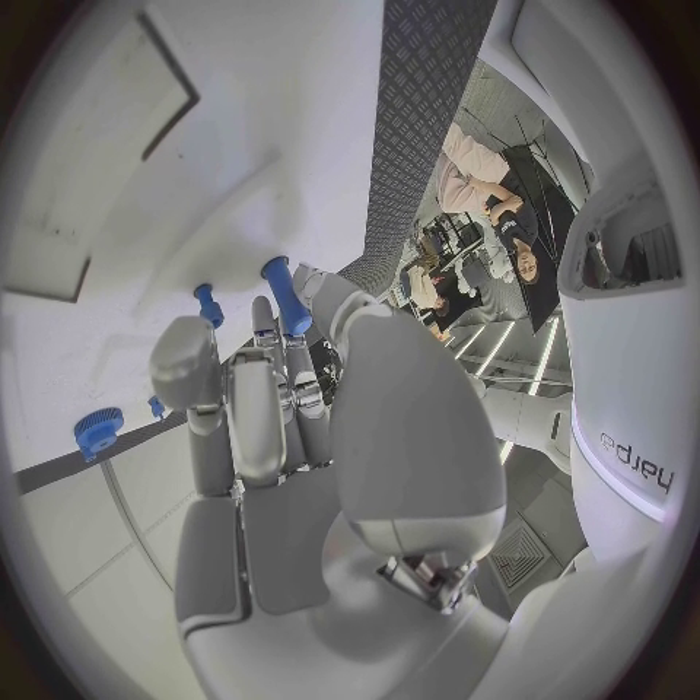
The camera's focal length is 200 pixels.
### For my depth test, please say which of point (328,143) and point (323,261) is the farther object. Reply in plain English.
The farther one is point (323,261).

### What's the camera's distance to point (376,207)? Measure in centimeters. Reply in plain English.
Close to 15.7 cm.

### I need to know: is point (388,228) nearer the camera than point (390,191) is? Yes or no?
no

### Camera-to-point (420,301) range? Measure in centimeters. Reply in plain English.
Close to 192.8 cm.

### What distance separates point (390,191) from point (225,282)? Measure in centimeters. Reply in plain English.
It's about 14.0 cm.

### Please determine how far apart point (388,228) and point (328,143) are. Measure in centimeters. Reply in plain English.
About 14.7 cm, straight-line.

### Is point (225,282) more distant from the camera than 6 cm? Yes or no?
yes

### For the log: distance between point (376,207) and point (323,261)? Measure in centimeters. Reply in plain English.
Roughly 6.4 cm.

